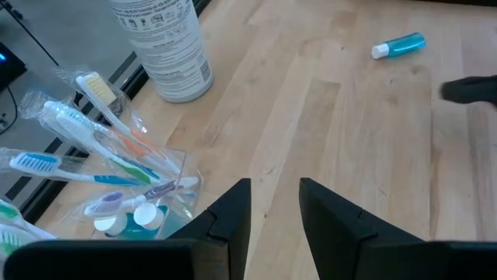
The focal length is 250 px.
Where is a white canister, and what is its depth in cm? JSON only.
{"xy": [159, 22], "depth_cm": 31.1}
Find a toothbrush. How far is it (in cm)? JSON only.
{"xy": [76, 124], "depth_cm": 22.7}
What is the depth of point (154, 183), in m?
0.26
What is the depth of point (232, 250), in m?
0.06
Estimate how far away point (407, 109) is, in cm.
38.3
